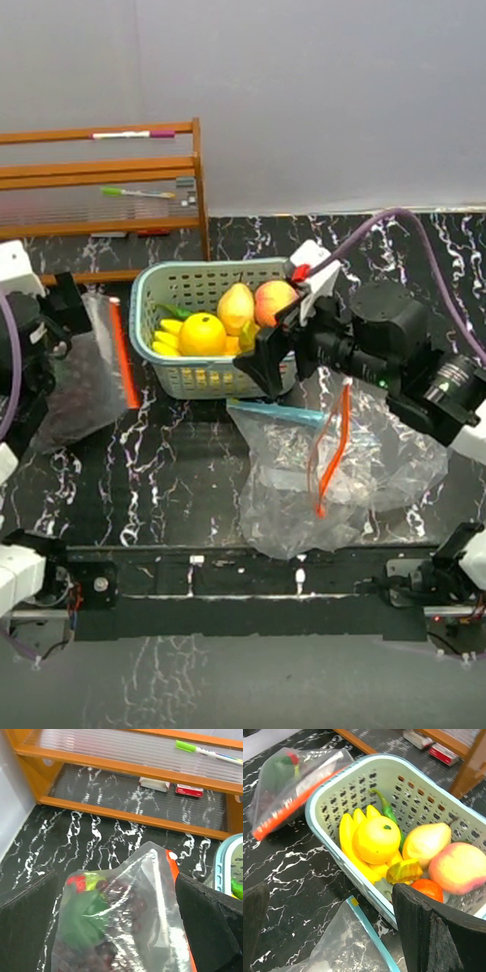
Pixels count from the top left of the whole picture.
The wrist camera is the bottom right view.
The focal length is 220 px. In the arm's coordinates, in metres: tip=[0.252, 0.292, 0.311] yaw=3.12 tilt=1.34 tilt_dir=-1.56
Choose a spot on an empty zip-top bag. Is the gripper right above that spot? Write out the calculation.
Empty zip-top bag: at (342, 956)
Where the gripper would land: (351, 938)
Offset right in the image ≈ -0.018 m
Offset up in the image ≈ -0.030 m
Image right, in the arm's axes = (cos(yaw), sin(yaw)) = (cos(3.12), sin(3.12)) = (-1.000, 0.022)
Image up, in the arm's axes = (-sin(yaw), cos(yaw)) = (-0.022, -1.000)
Move = offset right * image right + offset up * image up = -0.018 * (-1.000, 0.022) + (-0.030) * (-0.022, -1.000) = (0.019, 0.030) m
Goal = tip + move = (0.252, 0.292) + (0.019, 0.030) = (0.271, 0.322) m
Length of the move = sqrt(0.019^2 + 0.030^2) = 0.036 m
Lined up (within 0.02 m)? 0.036 >= 0.02, so no
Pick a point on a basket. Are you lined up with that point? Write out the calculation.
Basket: at (347, 795)
Where the gripper would land: (351, 938)
Offset right in the image ≈ 0.006 m
Offset up in the image ≈ 0.225 m
Image right, in the arm's axes = (cos(yaw), sin(yaw)) = (cos(3.12), sin(3.12)) = (-1.000, 0.022)
Image up, in the arm's axes = (-sin(yaw), cos(yaw)) = (-0.022, -1.000)
Move = offset right * image right + offset up * image up = 0.006 * (-1.000, 0.022) + 0.225 * (-0.022, -1.000) = (-0.011, -0.225) m
Goal = tip + move = (0.252, 0.292) + (-0.011, -0.225) = (0.241, 0.067) m
Length of the move = sqrt((-0.011)^2 + (-0.225)^2) = 0.225 m
Lined up (within 0.02 m)? 0.225 >= 0.02, so no
